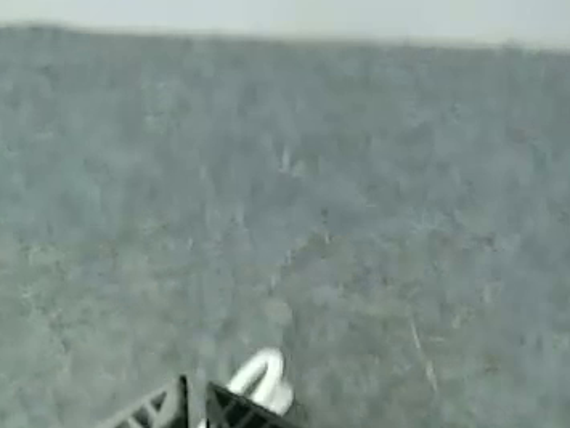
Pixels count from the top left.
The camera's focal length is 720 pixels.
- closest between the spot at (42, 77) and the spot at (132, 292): the spot at (132, 292)
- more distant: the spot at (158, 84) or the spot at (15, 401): the spot at (158, 84)
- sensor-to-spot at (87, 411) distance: 27.3 centimeters
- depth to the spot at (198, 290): 30.9 centimeters
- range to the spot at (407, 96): 38.2 centimeters
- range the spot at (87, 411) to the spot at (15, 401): 2.9 centimeters
